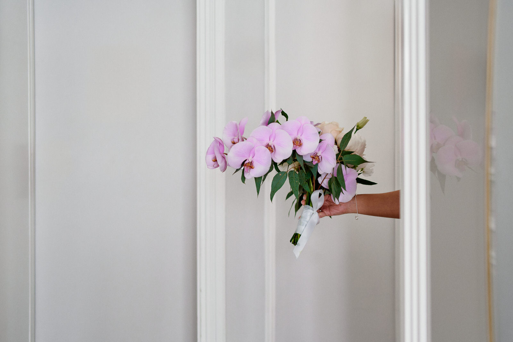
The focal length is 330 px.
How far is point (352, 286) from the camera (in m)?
1.084
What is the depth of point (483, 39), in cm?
42.6
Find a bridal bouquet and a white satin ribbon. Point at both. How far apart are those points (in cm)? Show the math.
Bridal bouquet: at (296, 162), depth ≈ 79.0 cm
White satin ribbon: at (308, 220), depth ≈ 78.5 cm
Gap in the image plane ≈ 14.0 cm
Depth gap = 79.0 - 78.5 = 0.5 cm
Distance = sqrt(gap in the image plane^2 + depth gap^2) = sqrt(14.0^2 + 0.5^2) = 14.0 cm
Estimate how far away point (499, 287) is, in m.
0.410
